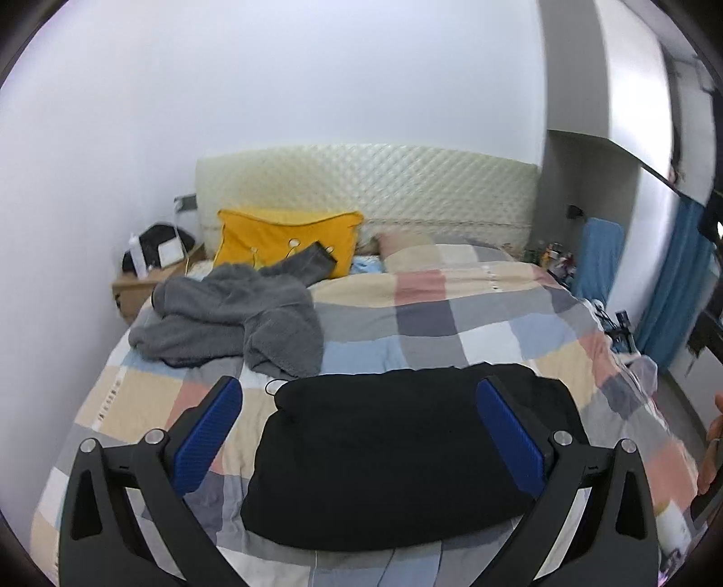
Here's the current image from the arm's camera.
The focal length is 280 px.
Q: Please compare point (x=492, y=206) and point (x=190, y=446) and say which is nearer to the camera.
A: point (x=190, y=446)
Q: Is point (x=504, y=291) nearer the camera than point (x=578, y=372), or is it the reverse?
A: point (x=578, y=372)
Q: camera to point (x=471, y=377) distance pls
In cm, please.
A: 43.7
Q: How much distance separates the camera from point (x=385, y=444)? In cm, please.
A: 32.5
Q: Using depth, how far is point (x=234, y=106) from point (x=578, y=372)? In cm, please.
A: 174.3
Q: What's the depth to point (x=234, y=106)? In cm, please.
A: 102.2
